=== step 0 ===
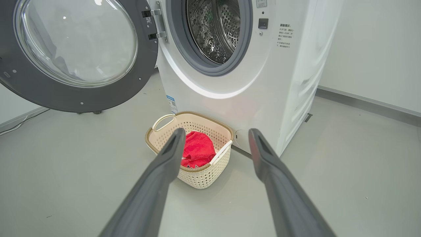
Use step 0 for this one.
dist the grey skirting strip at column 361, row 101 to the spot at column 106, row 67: 113cm
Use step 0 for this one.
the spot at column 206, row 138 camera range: 55cm
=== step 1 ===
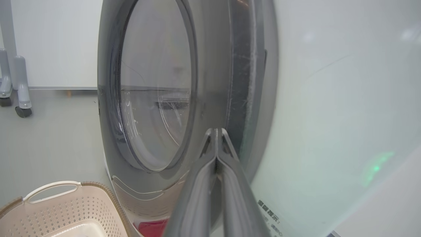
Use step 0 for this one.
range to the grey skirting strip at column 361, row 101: 79cm
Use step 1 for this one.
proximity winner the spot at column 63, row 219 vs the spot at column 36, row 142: The spot at column 63, row 219
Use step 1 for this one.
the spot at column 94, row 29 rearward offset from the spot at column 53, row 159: 23cm
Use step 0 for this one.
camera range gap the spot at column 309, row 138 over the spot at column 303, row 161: 9cm
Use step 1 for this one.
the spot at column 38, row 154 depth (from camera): 58cm
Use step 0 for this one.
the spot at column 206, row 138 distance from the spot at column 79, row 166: 56cm
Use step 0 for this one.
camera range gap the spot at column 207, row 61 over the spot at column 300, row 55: 21cm
